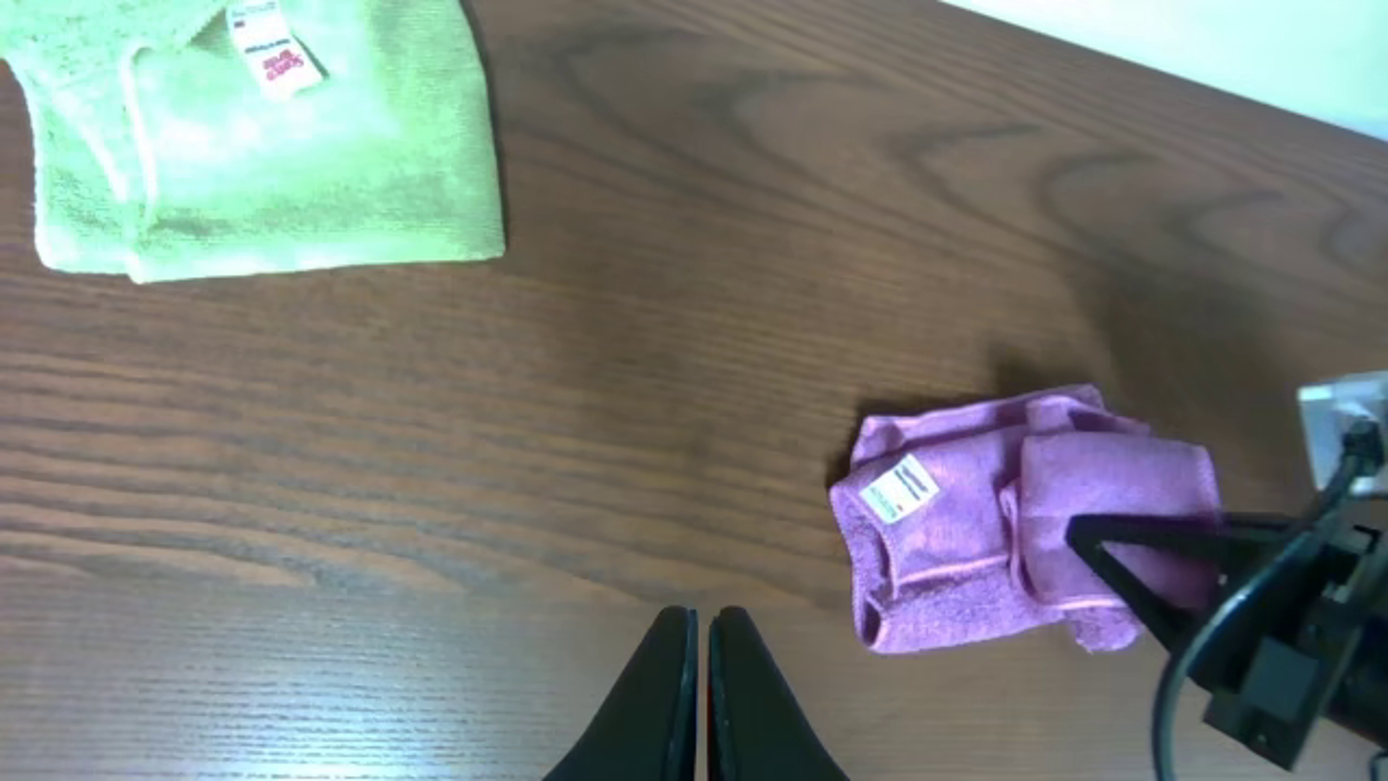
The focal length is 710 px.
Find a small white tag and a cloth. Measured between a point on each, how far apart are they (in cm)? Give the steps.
Small white tag: at (903, 489), depth ≈ 34.2 cm
Cloth: at (970, 573), depth ≈ 35.3 cm
Offset across the image ≈ 5.8 cm
Depth offset = 35.3 − 34.2 = 1.1 cm
Total distance = √(offset across the image² + depth offset²) = √(5.8² + 1.1²) = 5.9 cm
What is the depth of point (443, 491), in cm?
30.3
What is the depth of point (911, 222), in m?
0.390
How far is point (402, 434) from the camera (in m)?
0.301
